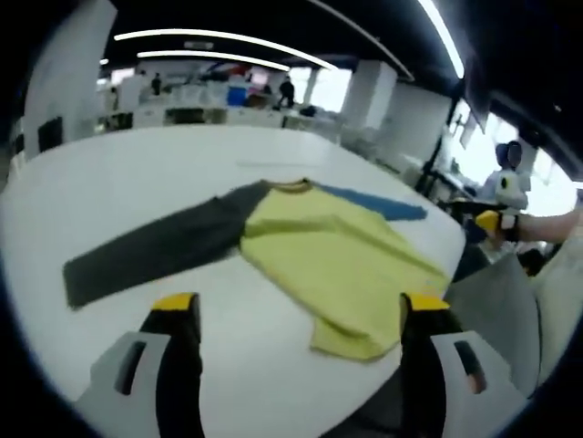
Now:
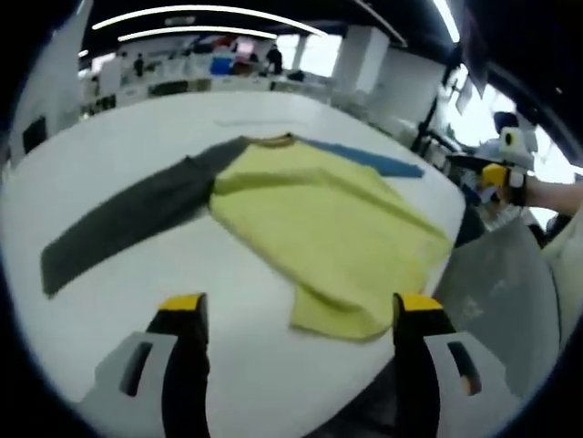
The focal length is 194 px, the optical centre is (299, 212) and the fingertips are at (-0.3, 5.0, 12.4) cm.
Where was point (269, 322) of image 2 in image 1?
[290, 345]
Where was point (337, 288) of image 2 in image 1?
[348, 320]
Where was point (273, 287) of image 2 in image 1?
[295, 318]
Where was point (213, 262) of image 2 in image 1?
[245, 296]
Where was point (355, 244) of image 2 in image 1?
[363, 284]
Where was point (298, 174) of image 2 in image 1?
[314, 221]
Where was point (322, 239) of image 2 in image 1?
[335, 280]
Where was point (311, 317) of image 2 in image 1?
[328, 341]
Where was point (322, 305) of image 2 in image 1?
[336, 332]
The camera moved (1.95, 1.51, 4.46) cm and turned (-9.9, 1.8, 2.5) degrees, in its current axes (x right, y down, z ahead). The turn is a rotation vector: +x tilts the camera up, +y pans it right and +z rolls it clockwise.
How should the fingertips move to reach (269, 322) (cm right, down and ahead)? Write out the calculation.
In image 1: (290, 345)
Lens distortion: too large to triangulate
Estimated depth: about 14.4 cm
Right of the camera: about -2.6 cm
Down from the camera: about 9.3 cm
Offset = (right, down, depth) - fingertips = (-2.6, 9.3, 14.4) - (-0.3, 5.0, 12.4) = (-2.3, 4.3, 2.0) cm
Would closing now pinch that exact spot? no
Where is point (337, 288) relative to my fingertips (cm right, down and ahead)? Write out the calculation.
In image 1: (348, 320)
Lens distortion: too large to triangulate
Estimated depth: about 18.0 cm
Right of the camera: about 3.8 cm
Down from the camera: about 7.5 cm
Offset = (right, down, depth) - fingertips = (3.8, 7.5, 18.0) - (-0.3, 5.0, 12.4) = (4.1, 2.5, 5.6) cm
Would closing now pinch that exact spot? no
